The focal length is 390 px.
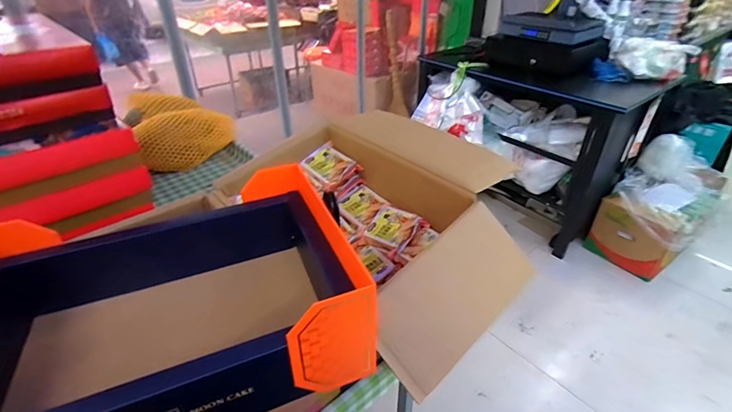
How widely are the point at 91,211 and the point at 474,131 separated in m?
1.46

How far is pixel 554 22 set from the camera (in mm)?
1577

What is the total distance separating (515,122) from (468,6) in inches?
35.78

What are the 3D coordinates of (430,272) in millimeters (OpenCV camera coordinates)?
(84, 88, 510)

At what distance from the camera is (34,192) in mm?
533

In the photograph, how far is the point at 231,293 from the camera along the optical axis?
1.721ft

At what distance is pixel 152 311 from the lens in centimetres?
48.1

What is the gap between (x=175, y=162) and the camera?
3.557 ft

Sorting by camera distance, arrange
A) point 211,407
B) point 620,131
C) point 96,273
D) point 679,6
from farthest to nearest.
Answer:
1. point 679,6
2. point 620,131
3. point 96,273
4. point 211,407

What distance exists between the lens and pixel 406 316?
488 mm

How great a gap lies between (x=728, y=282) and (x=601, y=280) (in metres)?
0.47

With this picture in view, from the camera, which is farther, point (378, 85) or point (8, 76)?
point (378, 85)

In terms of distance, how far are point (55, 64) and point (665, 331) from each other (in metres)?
1.90

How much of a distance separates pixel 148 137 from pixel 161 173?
106mm

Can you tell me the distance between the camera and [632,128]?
1.48 metres

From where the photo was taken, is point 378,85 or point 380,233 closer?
point 380,233

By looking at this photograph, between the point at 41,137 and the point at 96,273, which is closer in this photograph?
the point at 96,273

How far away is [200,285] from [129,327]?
0.09m

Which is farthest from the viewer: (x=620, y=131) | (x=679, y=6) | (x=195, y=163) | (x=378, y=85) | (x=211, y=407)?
(x=378, y=85)

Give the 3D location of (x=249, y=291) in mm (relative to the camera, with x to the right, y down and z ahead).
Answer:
(-161, 118, 533)

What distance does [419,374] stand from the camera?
0.47 metres

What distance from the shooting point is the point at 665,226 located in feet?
4.90

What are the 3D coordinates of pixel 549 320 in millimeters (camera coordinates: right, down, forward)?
(664, 415, 1408)
